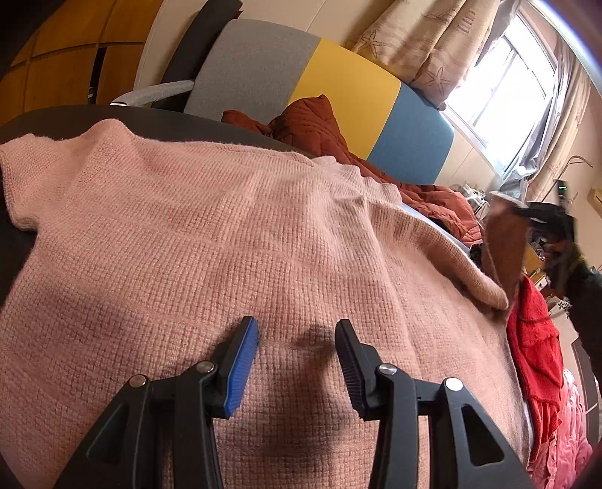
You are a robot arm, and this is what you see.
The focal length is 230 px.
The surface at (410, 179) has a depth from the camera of 34.8 inches.
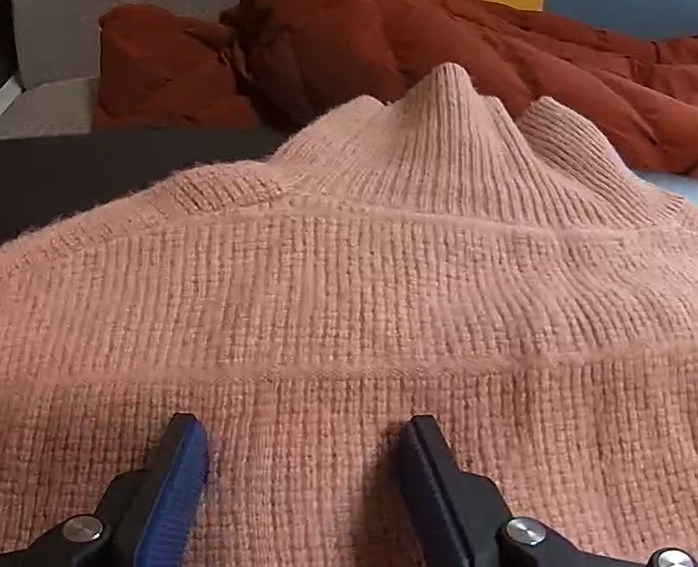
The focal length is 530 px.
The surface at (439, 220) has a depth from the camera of 6.4 inches.
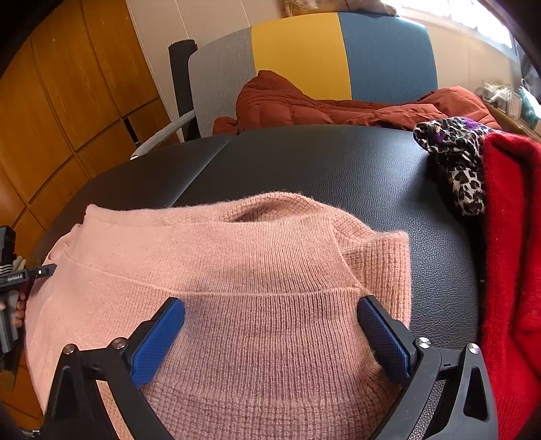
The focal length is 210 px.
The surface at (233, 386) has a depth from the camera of 3.4 inches.
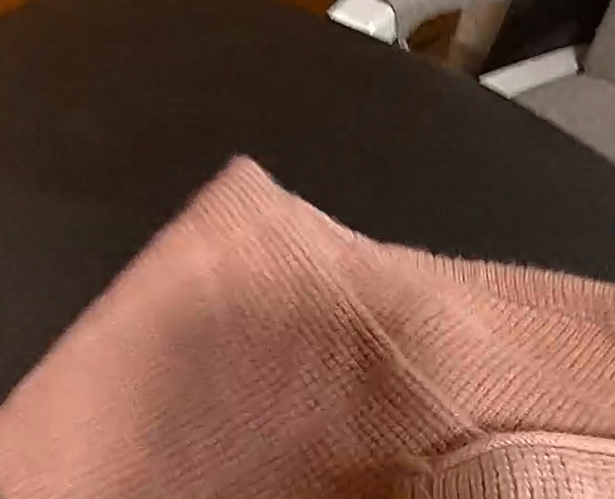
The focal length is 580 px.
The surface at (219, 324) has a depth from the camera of 7.0 inches.
